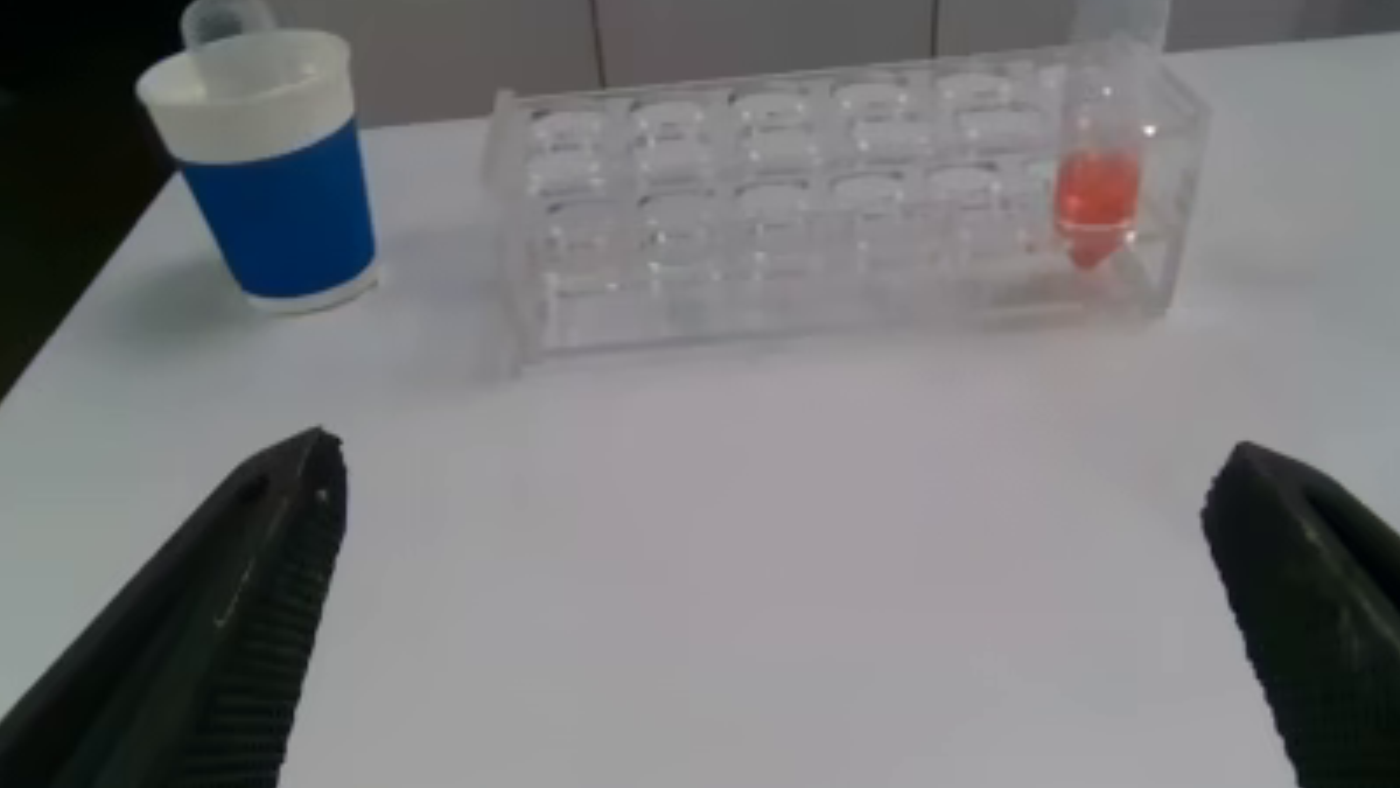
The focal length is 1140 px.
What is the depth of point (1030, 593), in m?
0.308
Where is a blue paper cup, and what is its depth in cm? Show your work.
Position in the image: (264, 148)
Edges: (190, 185), (359, 161)
Apparent span = √((359 - 190)² + (185 - 161)²) = 171 px
True span ≈ 6.3 cm
Depth = focal length · true span / apparent span = 1140 · 6.3 / 171 = 42.0 cm
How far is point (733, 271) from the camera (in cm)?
39.7
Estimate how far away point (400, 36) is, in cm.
120.8
